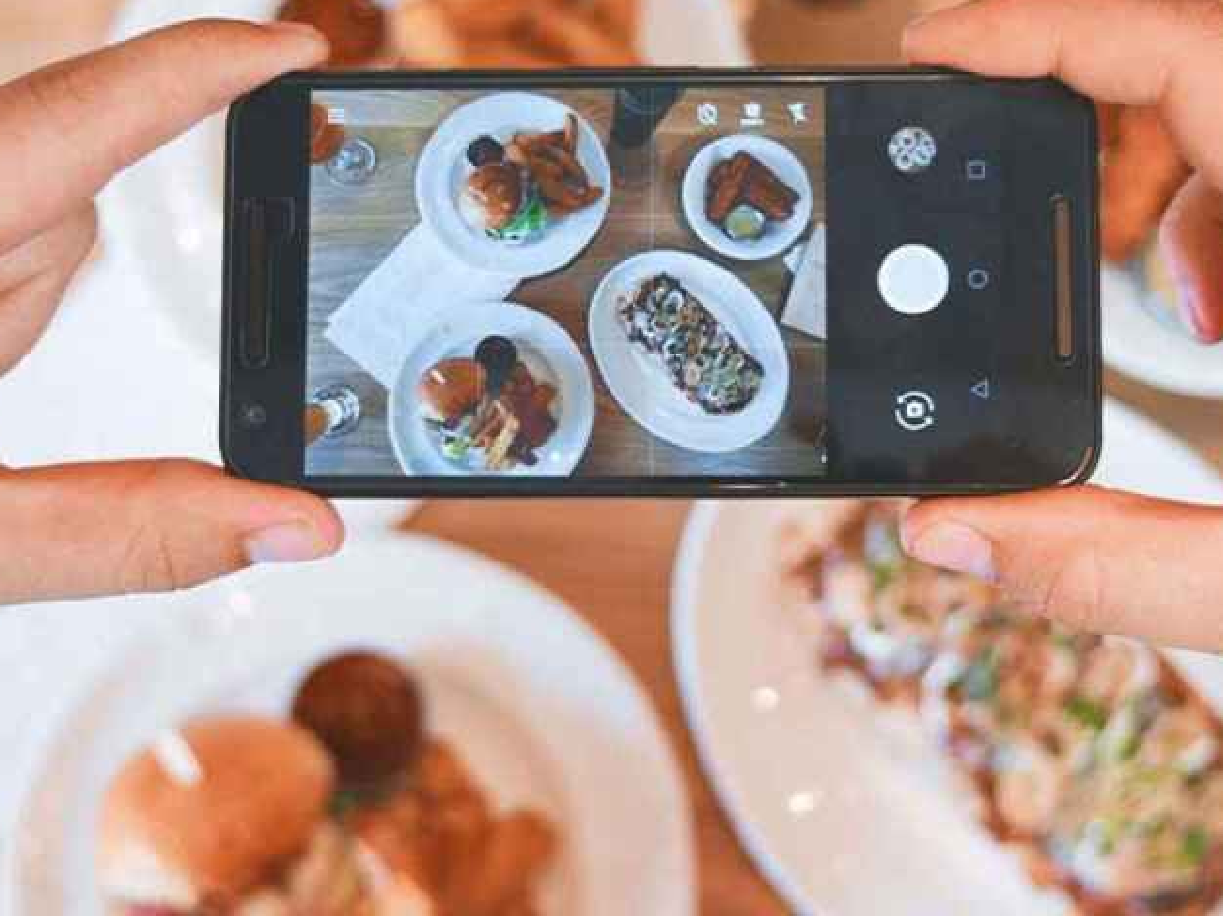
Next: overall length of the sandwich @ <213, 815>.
9.8 centimetres

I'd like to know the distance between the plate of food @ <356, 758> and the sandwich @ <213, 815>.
6.7 centimetres

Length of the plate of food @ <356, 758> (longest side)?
25.0 centimetres

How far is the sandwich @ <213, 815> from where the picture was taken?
98.8 centimetres

